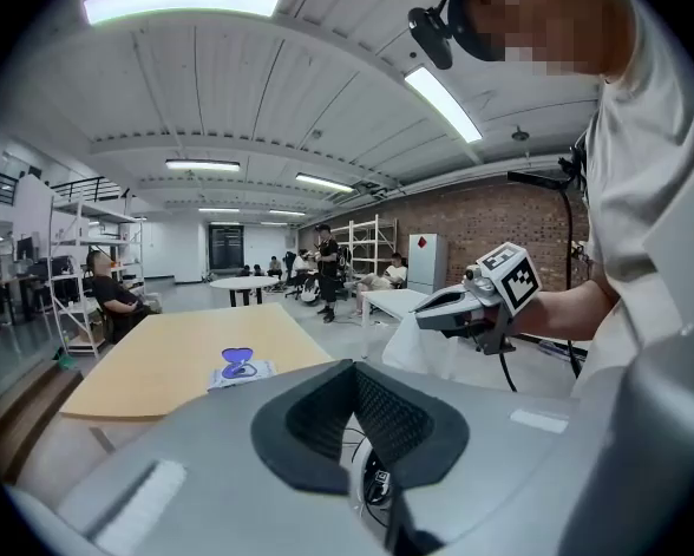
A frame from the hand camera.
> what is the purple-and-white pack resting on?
It's on the light wood table.
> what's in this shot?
A fisheye view from a gripper in a large workshop-like room, with a light wood table, several people in the background, and a person at right using a handheld gripper with black-and-white markers.
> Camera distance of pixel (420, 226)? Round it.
360 cm
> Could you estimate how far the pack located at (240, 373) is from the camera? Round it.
49 cm
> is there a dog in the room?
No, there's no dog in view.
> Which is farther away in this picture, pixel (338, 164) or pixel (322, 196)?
Pixel (322, 196)
